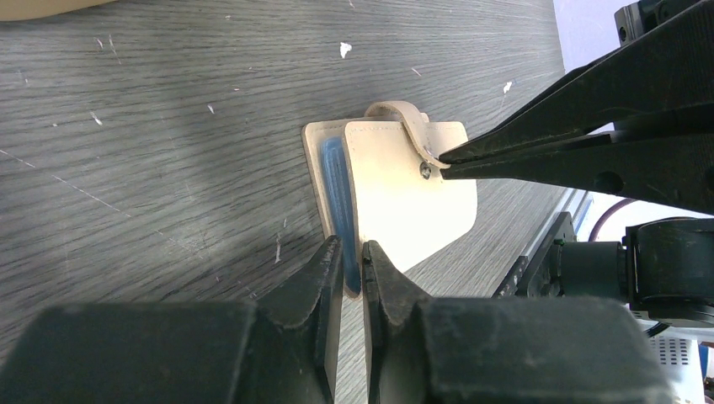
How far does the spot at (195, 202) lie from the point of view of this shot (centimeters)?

11.8cm or so.

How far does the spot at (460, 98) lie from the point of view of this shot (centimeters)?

27.3cm or so.

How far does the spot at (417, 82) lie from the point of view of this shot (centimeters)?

22.7cm or so.

